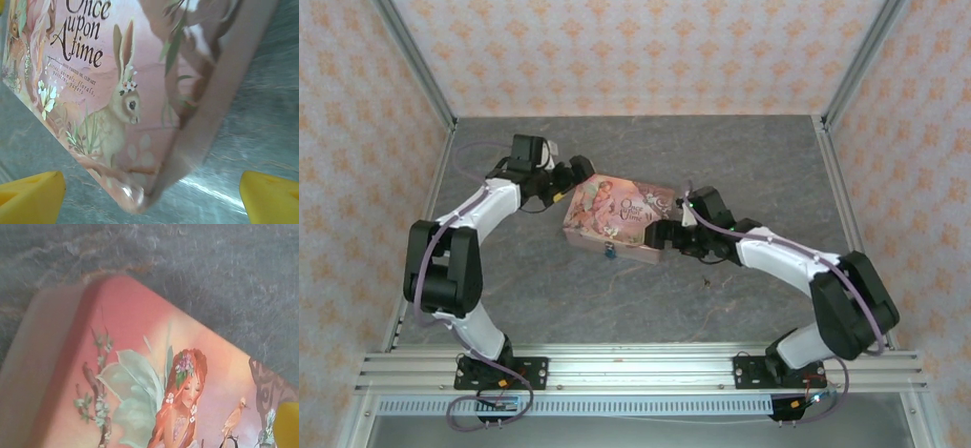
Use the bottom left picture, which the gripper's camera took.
tool tip to the tin @ (138, 381), distance please
About 4.1 centimeters.

